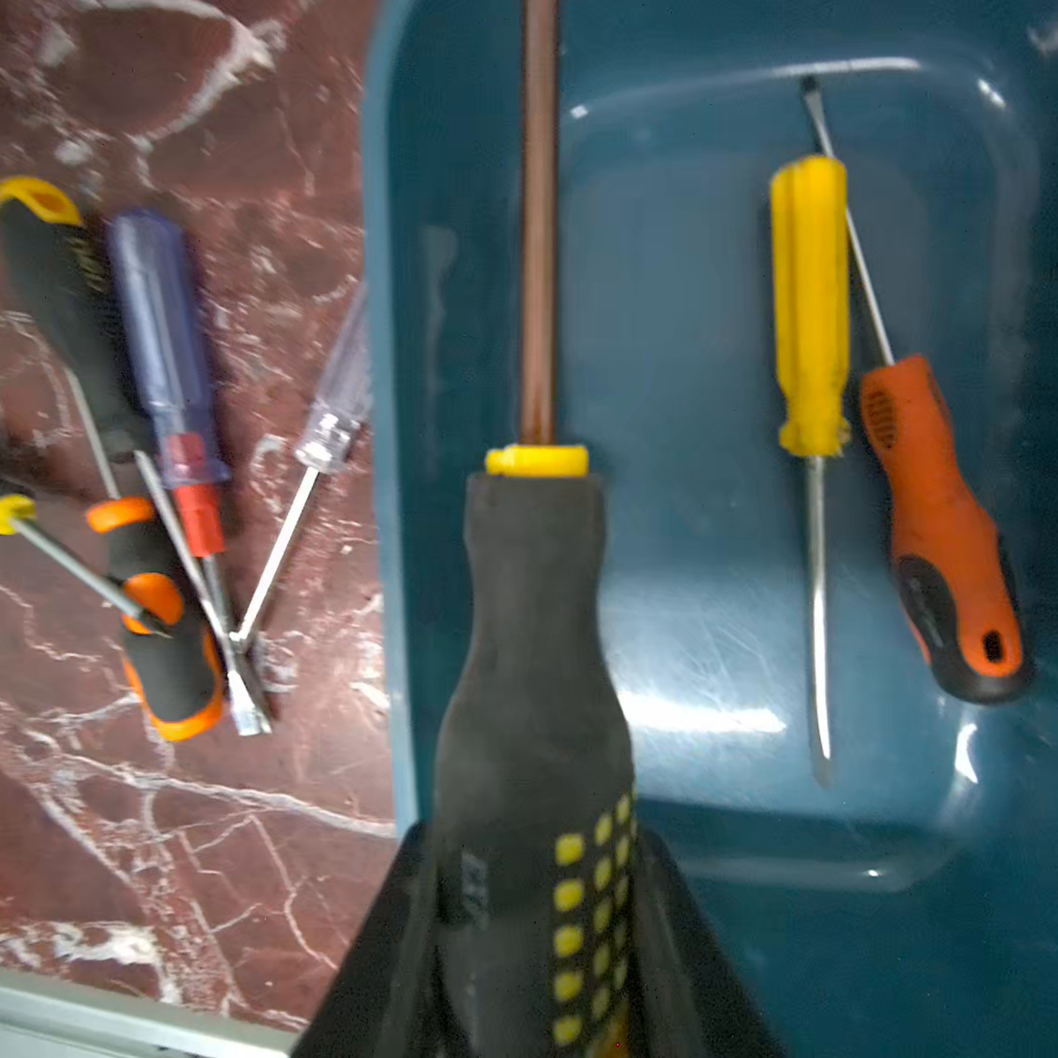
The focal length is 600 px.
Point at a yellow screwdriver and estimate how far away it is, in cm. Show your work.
Location: (809, 185)
Endpoints: (808, 157), (817, 778)
Apparent size = √((817 − 808)² + (778 − 157)²) = 621 px
Real size ≈ 15.9 cm
Depth = focal length × real size ÷ apparent size = 600 × 15.9 ÷ 621 = 15.4 cm
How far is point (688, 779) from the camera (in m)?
0.188
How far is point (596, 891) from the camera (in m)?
0.070
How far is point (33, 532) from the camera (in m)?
0.203
